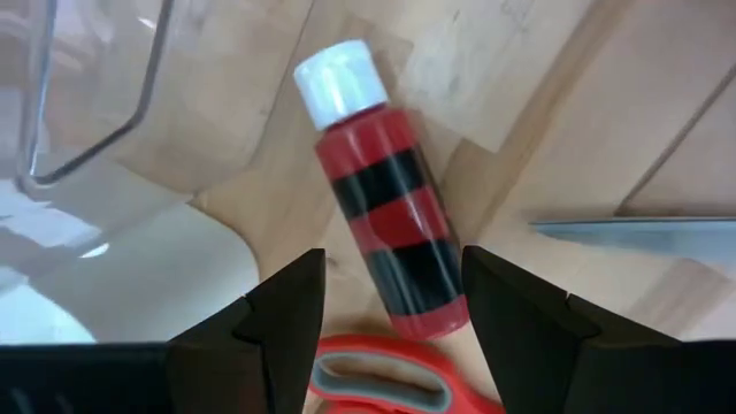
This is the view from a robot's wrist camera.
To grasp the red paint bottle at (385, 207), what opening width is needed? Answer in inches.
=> 1.3
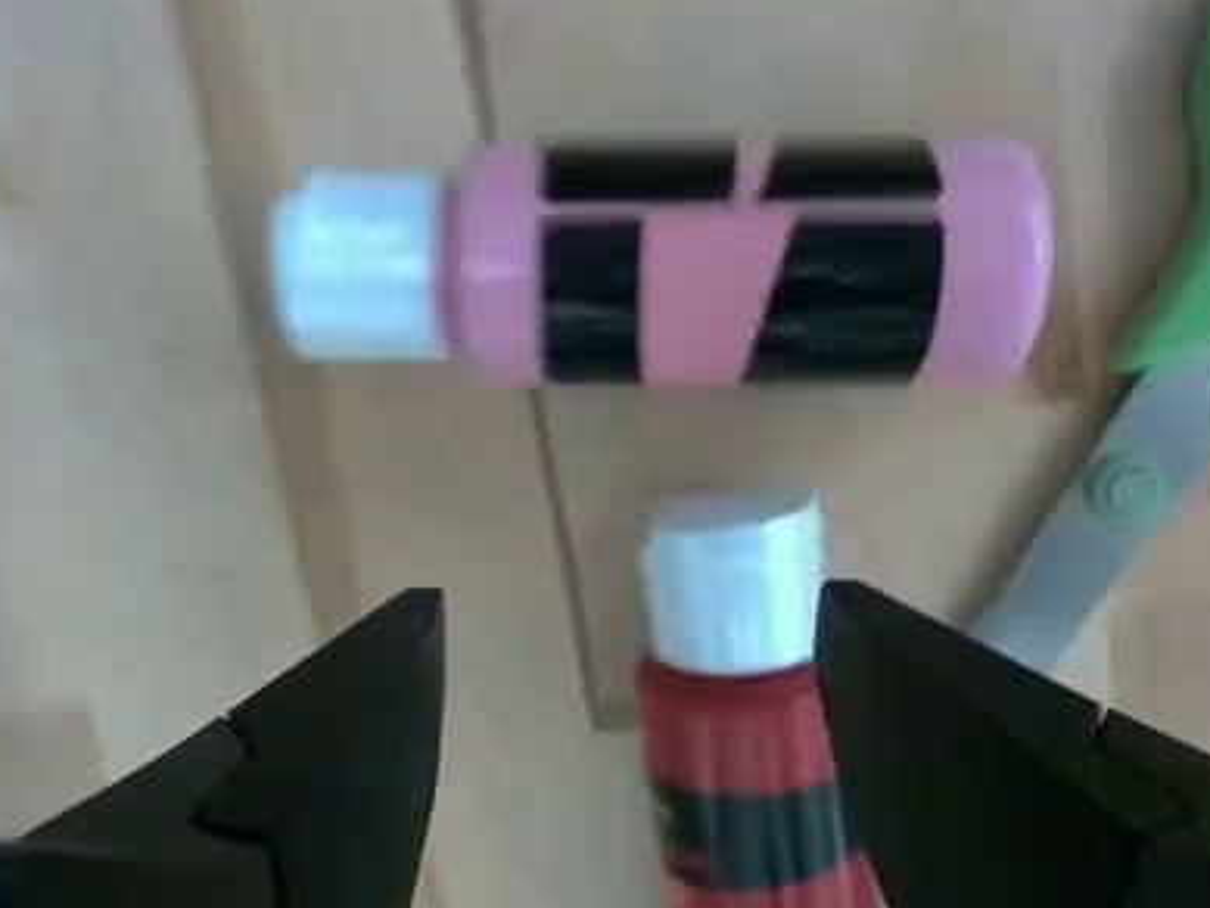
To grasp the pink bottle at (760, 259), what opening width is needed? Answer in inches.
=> 1.2
